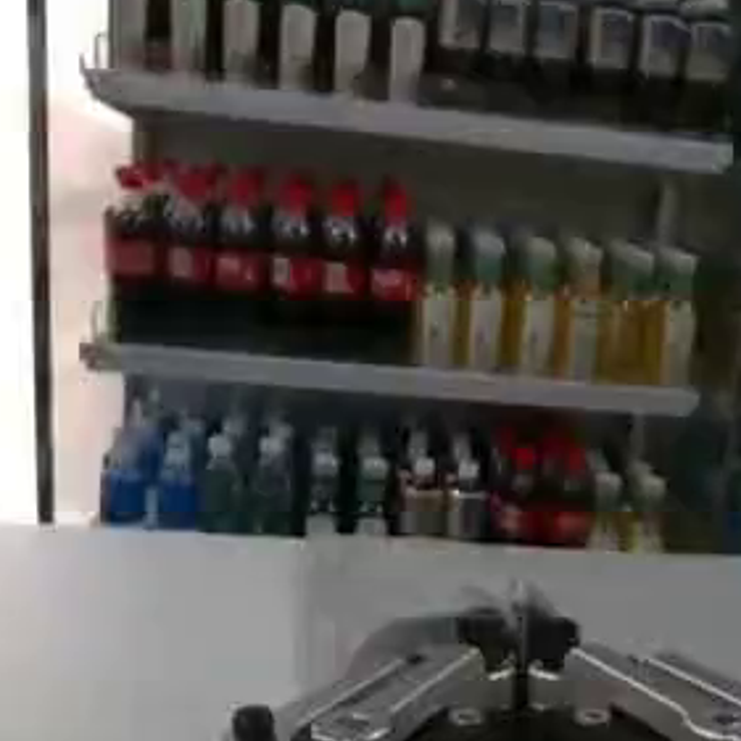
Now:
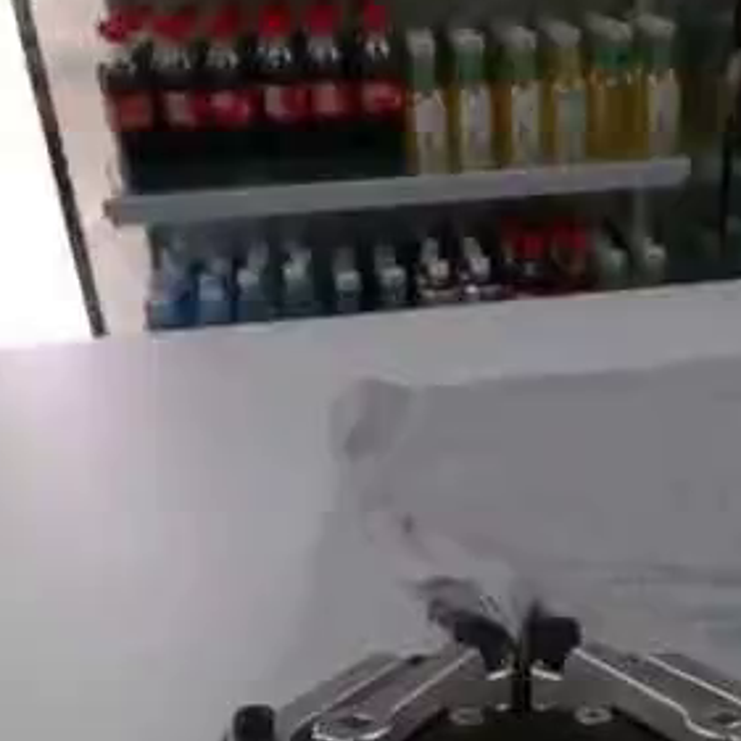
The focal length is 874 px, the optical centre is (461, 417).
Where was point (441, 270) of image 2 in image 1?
[427, 468]
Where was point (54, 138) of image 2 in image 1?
[41, 276]
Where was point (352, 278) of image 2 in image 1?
[331, 462]
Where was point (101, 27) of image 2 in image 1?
[118, 173]
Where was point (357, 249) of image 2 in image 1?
[341, 432]
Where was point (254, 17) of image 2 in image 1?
[277, 188]
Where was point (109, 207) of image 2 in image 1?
[87, 349]
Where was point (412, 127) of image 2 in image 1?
[420, 319]
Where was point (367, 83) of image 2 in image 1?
[380, 268]
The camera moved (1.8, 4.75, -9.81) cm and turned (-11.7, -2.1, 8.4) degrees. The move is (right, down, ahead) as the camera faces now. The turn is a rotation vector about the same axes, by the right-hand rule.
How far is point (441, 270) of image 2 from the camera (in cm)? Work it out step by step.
Match in image 1: (427, 468)
Lens distortion: small
Without the rotation = (427, 468) rotated by (11.7, 2.1, -8.4) degrees = (454, 291)
Parallax in y = 291 - 270 = 21 px
Pixels from centre = 291 - 417 = -126 px
Depth = (focal length * move down - pixels from centre * move ahead) / parallax = (874 * 4.75 - (-126) * (-9.81)) / 21 = (4151.5 - 1236.06) / 21 = 2915.44 / 21 = 138.8 cm
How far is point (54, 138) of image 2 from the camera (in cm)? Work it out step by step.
Match in image 1: (41, 276)
Lens distortion: small
Without the rotation = (41, 276) rotated by (11.7, 2.1, -8.4) degrees = (31, 153)
Parallax in x = 31 - 54 = -23 px
Pixels from centre = 31 - 461 = -430 px
Depth = (focal length * move right - pixels from centre * move ahead) / parallax = (874 * 1.8 - (-430) * (-9.81)) / (-23) = (1573.2 - 4218.3) / (-23) = -2645.1 / (-23) = 115.0 cm
